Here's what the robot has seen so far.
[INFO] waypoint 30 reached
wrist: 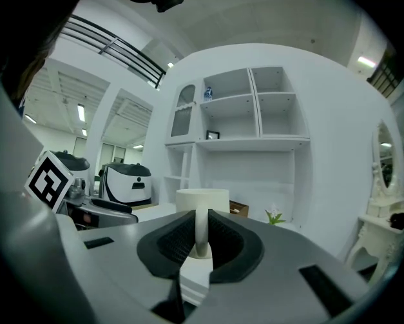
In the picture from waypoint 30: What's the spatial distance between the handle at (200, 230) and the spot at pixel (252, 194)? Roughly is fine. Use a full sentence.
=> The distance separating the handle at (200, 230) and the spot at pixel (252, 194) is roughly 724 mm.
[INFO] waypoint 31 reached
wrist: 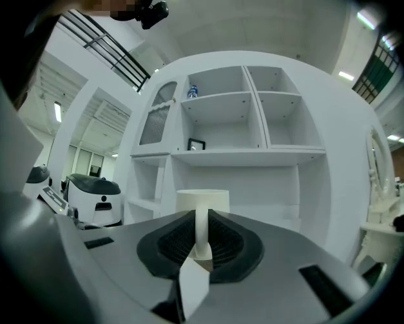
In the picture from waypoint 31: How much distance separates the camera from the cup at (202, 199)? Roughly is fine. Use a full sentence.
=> The picture puts the cup at (202, 199) at a depth of 116 mm.
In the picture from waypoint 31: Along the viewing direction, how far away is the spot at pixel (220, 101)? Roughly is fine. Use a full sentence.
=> Measured from the camera, the spot at pixel (220, 101) is 483 mm away.
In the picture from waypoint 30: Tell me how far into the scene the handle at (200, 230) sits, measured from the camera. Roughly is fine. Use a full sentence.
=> The distance between the camera and the handle at (200, 230) comes out to 97 mm.
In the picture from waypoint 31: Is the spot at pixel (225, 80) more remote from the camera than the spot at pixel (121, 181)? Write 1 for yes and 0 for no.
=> 0
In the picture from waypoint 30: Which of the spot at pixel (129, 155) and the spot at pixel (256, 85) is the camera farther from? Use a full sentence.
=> Comparing the spot at pixel (256, 85) and the spot at pixel (129, 155), the more distant object is the spot at pixel (129, 155).
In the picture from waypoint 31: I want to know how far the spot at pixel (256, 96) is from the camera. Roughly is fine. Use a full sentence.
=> Looking through the camera, the spot at pixel (256, 96) is about 384 mm away.
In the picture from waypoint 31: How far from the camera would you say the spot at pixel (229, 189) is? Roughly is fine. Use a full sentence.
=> Measured from the camera, the spot at pixel (229, 189) is 579 mm away.
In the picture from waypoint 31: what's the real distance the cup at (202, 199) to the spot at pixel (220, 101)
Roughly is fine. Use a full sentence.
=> Measured in 3D, the distance from the cup at (202, 199) to the spot at pixel (220, 101) is 538 mm.
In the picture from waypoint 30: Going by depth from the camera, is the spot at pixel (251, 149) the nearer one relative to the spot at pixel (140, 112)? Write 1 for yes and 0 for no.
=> 1
